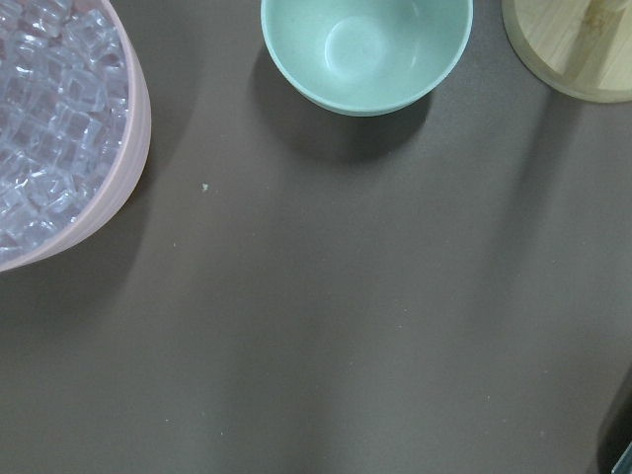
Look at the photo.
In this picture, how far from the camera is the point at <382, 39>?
Approximately 33.9 cm
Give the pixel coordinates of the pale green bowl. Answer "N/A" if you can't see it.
<365, 50>
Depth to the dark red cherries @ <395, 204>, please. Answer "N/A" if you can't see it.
N/A
